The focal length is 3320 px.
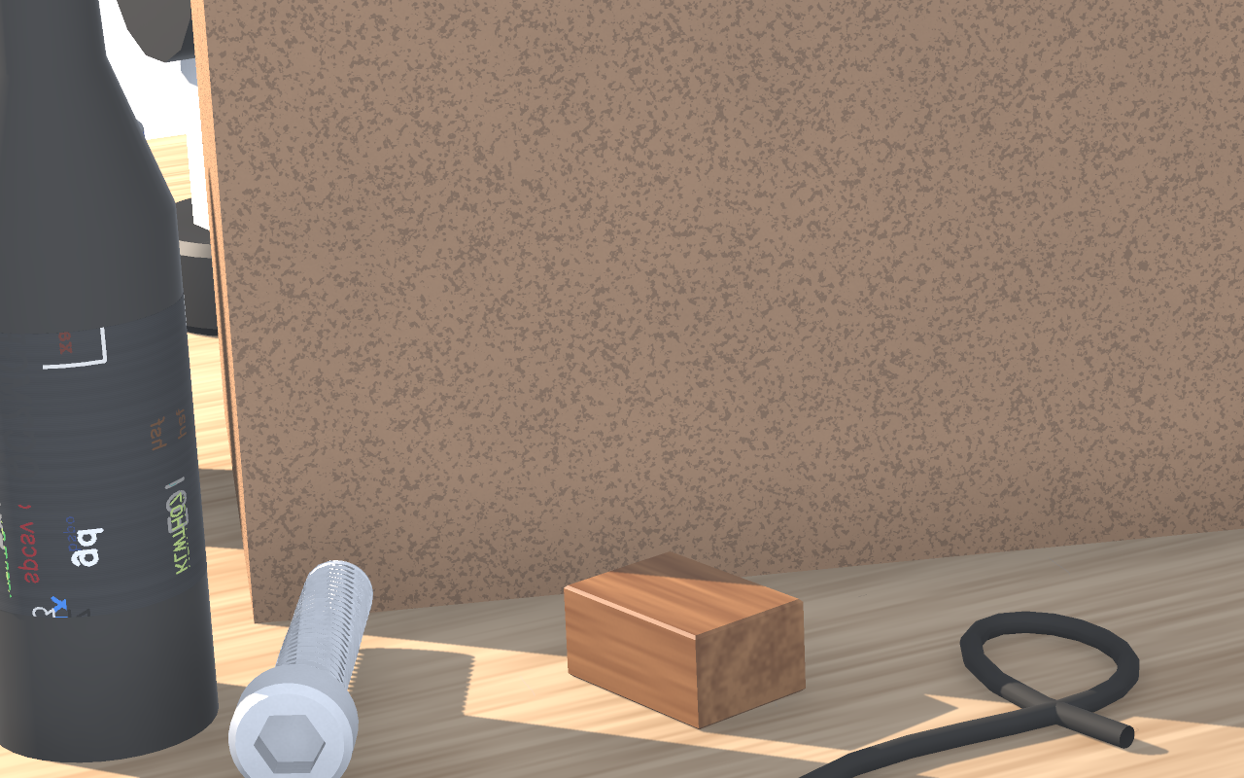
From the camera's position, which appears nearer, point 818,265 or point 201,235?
point 818,265

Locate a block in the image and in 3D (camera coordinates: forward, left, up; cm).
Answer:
[685, 639], at (85.1, -1.6, -6.4)

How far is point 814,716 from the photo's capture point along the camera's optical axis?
0.862m

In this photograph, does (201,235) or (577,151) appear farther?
(201,235)

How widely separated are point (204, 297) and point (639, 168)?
33.5 cm

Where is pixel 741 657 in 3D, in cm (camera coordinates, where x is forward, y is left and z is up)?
(86.0, -3.1, -7.0)

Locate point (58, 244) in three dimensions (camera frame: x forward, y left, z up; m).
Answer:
(0.813, 0.138, 0.035)

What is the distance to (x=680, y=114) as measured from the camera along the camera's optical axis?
3.015ft

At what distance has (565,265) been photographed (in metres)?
0.926

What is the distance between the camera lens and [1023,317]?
3.124 feet

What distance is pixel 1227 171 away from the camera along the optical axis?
949 mm

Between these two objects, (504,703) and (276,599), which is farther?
(276,599)

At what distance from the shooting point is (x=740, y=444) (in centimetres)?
95.0

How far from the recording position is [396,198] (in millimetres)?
913

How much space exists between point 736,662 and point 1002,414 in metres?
0.143

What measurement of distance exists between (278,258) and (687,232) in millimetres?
114

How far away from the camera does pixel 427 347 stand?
92.7cm

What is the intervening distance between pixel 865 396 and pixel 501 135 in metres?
0.131
